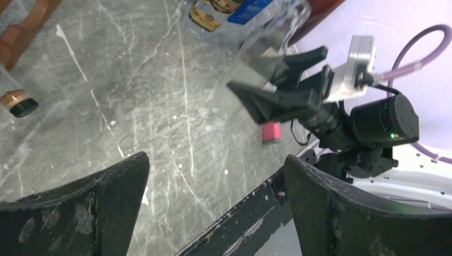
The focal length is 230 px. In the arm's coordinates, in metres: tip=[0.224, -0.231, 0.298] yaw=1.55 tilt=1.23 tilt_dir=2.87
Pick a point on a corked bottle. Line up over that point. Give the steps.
Corked bottle: at (19, 103)
Going straight down, the gripper lands at: (121, 176)
Gap right in the image ≈ -0.137 m
Gap up in the image ≈ 0.078 m
Image right, in the arm's axes = (cos(yaw), sin(yaw)) = (cos(1.55), sin(1.55)) = (0.021, 1.000)
Image up, in the arm's axes = (-sin(yaw), cos(yaw)) = (-1.000, 0.021)
Move = gap right · image right + gap up · image up = -0.137 · (0.021, 1.000) + 0.078 · (-1.000, 0.021) = (-0.081, -0.135) m
New position = tip + move = (0.224, -0.231) + (-0.081, -0.135) = (0.143, -0.366) m
Distance to move = √((-0.081)² + (-0.135)²) = 0.157 m
Lined up already (within 0.02 m)? 0.157 ≥ 0.02, so no
